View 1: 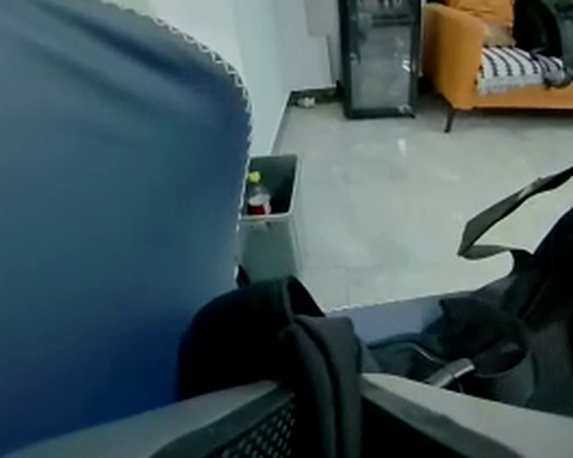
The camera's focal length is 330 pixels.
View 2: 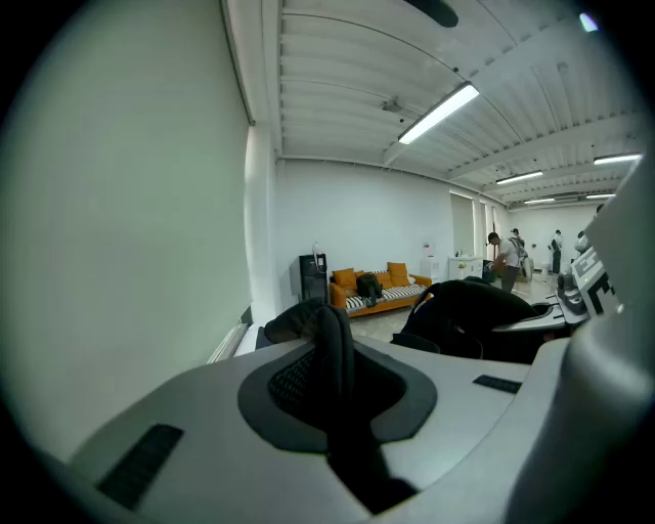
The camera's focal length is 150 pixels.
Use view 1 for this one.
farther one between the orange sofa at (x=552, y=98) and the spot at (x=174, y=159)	the orange sofa at (x=552, y=98)
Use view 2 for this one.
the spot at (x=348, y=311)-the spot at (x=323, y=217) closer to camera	the spot at (x=348, y=311)
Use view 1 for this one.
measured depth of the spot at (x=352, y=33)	1.31 m
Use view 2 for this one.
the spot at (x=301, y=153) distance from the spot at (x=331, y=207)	1.03 m
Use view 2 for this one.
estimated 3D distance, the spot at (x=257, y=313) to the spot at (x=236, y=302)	0.47 m
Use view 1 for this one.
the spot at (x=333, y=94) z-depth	1.79 m
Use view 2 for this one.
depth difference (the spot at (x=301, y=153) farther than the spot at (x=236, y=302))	1.19 m
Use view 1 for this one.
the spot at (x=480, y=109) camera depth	1.51 m
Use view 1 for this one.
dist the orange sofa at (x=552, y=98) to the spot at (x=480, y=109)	0.42 m
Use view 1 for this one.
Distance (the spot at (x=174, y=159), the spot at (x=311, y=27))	1.73 m
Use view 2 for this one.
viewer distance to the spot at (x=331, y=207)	2.50 m
